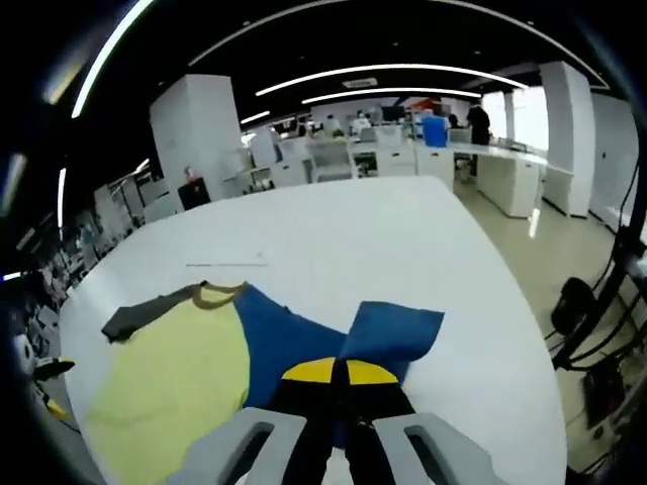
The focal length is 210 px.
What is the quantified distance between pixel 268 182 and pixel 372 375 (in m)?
3.059

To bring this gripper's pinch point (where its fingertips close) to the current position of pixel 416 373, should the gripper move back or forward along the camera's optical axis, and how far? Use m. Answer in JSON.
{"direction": "forward", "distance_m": 0.053}

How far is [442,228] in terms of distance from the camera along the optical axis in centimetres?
41.9

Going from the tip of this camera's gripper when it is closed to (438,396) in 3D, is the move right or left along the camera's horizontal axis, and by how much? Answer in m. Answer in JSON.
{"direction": "right", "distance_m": 0.085}

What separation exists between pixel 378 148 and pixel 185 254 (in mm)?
1941

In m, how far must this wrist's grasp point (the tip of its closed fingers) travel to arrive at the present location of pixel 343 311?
0.155

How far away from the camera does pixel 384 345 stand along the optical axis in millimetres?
115

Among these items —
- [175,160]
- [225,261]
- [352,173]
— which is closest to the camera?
[225,261]

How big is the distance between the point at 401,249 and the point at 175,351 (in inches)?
16.63

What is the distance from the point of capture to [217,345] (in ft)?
0.795

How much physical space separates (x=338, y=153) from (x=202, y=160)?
75.65 inches

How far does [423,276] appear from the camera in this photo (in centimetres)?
31.1

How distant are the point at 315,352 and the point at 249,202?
81.0 centimetres

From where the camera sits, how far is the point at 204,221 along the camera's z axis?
788mm

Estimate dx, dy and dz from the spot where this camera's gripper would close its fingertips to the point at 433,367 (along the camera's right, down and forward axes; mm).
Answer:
(89, 55, 53)

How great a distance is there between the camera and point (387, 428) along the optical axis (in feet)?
0.172

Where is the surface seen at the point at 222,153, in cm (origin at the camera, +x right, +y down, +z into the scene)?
(-171.3, -162.7, 270.7)

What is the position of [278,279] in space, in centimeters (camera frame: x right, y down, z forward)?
(-9.7, 3.7, 36.7)

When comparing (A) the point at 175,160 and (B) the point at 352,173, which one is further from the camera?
(A) the point at 175,160

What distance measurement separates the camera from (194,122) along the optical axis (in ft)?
6.807

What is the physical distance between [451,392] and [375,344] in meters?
0.121

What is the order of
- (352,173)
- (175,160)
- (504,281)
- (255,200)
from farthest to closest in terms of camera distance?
(175,160), (352,173), (255,200), (504,281)

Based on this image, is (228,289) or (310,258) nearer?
(228,289)

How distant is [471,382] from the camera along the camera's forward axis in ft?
0.499

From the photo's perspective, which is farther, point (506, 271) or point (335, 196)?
point (335, 196)

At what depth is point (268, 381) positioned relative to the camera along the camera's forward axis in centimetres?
19.7

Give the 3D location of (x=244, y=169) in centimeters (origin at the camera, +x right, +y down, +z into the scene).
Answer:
(-114.9, -114.3, 241.2)
